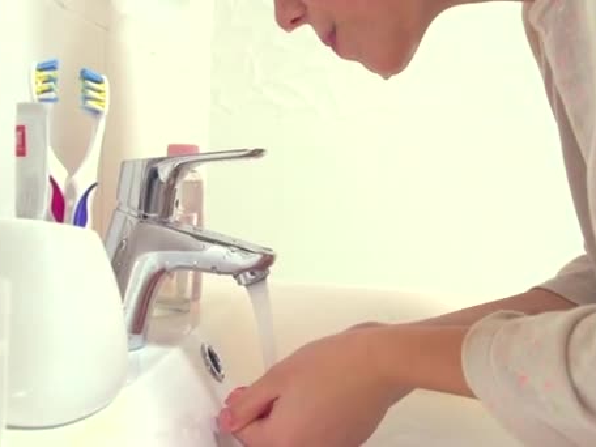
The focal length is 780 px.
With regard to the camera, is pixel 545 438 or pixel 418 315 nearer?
pixel 545 438

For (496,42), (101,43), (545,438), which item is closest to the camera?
(545,438)

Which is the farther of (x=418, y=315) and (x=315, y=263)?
(x=315, y=263)

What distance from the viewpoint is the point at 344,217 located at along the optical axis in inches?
44.1

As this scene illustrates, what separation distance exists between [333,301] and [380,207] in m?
0.40

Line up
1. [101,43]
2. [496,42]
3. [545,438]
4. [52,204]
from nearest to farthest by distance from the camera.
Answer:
[545,438]
[52,204]
[101,43]
[496,42]

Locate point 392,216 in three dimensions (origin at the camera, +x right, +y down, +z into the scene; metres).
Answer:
(0.13, -0.01, 1.12)

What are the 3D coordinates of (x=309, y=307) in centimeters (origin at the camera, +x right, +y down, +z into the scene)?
(1, 8, 73)

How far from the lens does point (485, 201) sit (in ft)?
3.63

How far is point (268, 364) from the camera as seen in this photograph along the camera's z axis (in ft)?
1.91

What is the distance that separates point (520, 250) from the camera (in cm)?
112

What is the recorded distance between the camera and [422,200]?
3.66ft

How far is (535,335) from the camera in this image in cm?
37

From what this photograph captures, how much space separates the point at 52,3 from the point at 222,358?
0.30 m

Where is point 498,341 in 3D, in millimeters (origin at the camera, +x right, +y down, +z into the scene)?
(98, 58, 384)

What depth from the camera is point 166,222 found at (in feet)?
1.66

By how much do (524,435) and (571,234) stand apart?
0.77 m

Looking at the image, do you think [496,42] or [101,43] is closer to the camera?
[101,43]

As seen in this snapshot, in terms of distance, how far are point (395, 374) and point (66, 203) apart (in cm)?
21

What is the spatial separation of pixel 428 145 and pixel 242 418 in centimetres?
71

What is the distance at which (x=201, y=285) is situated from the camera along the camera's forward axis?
2.33 feet

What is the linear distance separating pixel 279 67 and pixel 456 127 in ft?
0.87

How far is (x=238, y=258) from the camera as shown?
507mm
